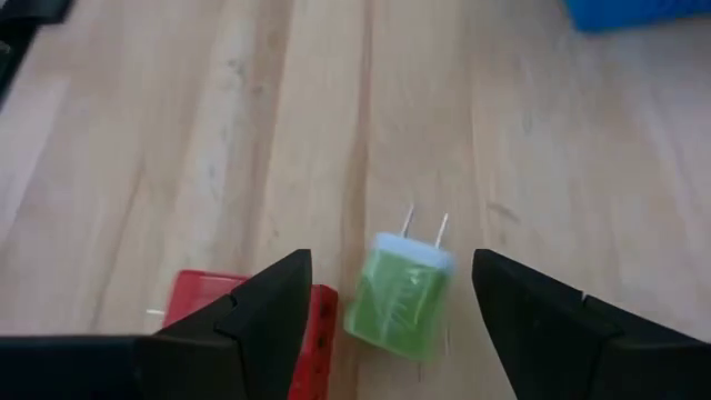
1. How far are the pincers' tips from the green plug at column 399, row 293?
The gap is 0.009 metres.
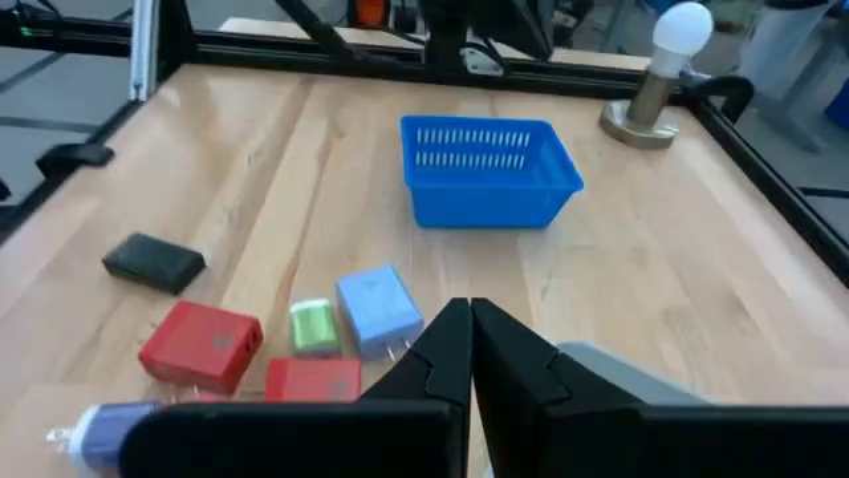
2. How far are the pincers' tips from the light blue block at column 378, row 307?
The gap is 0.187 metres.
